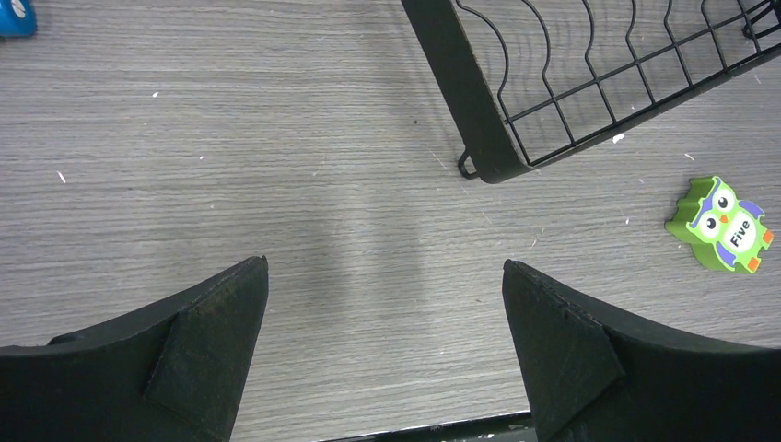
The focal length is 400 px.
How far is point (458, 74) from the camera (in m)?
0.214
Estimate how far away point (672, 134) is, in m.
0.305
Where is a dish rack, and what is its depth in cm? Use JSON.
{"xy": [557, 69], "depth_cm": 28.7}
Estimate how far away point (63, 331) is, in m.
0.222
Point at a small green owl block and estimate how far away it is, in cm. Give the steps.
Pixel: (714, 223)
Edge pixels: (681, 199), (758, 256)
Apparent span = √((758 - 681)² + (256 - 199)²) = 96 px
True span ≈ 6.9 cm
Depth = focal length · true span / apparent span = 400 · 6.9 / 96 = 28.8 cm
